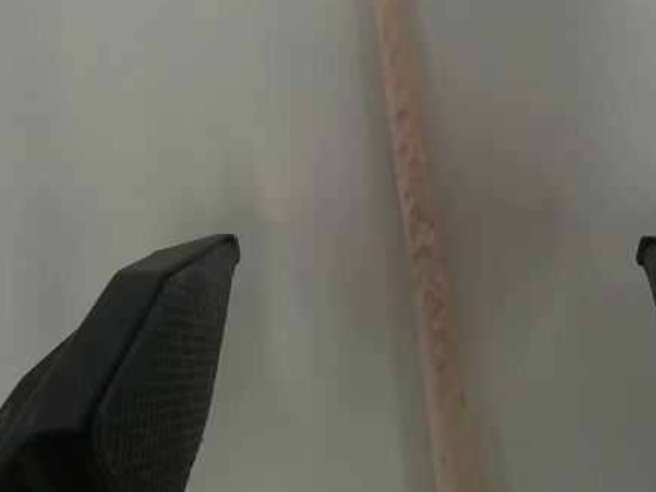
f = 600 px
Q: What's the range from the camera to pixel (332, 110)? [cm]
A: The camera is 12.5 centimeters from pixel (332, 110).
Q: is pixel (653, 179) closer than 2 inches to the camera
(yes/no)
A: no
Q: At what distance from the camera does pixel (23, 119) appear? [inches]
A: The depth is 5.0 inches.
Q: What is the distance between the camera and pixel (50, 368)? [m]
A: Pixel (50, 368) sits about 0.067 meters away.
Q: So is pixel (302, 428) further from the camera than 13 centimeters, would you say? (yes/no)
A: no
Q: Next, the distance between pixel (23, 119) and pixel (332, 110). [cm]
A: The distance is about 6.3 centimeters.
